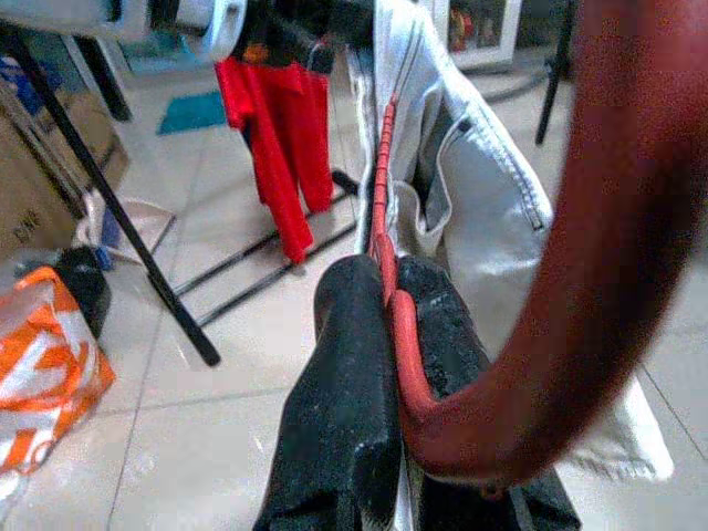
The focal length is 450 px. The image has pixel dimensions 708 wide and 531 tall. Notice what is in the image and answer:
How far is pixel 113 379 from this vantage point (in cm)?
106.9

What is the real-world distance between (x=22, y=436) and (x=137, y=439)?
0.21 meters

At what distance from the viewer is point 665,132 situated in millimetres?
56

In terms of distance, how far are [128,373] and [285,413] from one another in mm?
1172

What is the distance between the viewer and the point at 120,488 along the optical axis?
877 mm

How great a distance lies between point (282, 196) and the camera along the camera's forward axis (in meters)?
1.02

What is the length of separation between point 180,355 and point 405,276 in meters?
1.11

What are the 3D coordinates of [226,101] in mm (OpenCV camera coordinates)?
(-230, -293, 820)

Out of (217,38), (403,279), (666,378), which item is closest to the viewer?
(403,279)

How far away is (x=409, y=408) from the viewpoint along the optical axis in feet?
0.21

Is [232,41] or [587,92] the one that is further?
[232,41]

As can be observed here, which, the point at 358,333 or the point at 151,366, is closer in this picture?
the point at 358,333

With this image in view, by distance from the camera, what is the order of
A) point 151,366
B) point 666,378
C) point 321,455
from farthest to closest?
point 151,366 > point 666,378 > point 321,455

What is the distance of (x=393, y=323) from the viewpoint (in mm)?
71

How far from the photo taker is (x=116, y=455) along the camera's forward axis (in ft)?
3.05

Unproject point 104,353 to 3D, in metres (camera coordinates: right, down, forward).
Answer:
(-0.627, 0.238, 1.130)

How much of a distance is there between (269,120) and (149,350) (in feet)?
2.12

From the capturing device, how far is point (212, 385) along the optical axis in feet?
3.31

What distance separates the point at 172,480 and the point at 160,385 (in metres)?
0.24

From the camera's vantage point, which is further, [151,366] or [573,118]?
[151,366]

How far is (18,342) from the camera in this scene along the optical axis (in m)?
0.80

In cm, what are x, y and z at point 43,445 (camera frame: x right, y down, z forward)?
(-63.4, 38.4, 91.9)

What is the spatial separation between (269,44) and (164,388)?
98.3cm
